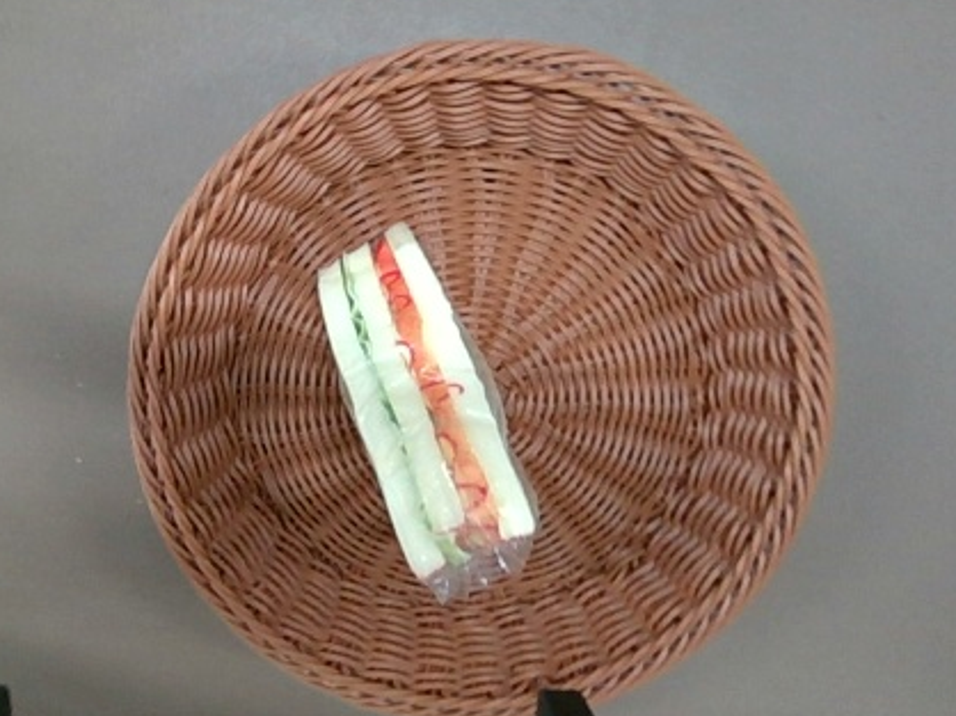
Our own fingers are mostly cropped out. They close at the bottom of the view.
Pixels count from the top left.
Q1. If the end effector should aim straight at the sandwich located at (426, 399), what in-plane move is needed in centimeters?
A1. Right: 4.3cm and up: 3.0cm

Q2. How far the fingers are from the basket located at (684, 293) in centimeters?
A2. 30.6cm

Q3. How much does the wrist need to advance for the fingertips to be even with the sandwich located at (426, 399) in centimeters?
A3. 17.9cm

